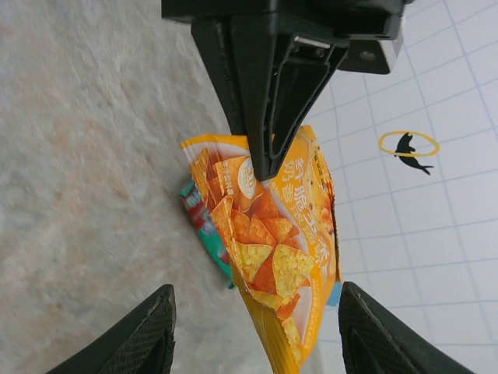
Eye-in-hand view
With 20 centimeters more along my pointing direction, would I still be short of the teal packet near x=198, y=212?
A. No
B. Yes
B. Yes
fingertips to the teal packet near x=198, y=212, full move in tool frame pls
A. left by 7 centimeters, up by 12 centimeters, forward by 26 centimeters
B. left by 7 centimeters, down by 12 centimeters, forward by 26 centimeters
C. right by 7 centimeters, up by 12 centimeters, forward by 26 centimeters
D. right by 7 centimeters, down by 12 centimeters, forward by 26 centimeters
B. left by 7 centimeters, down by 12 centimeters, forward by 26 centimeters
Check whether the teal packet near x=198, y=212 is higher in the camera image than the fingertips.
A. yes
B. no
A. yes
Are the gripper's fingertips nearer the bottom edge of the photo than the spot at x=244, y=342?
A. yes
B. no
B. no
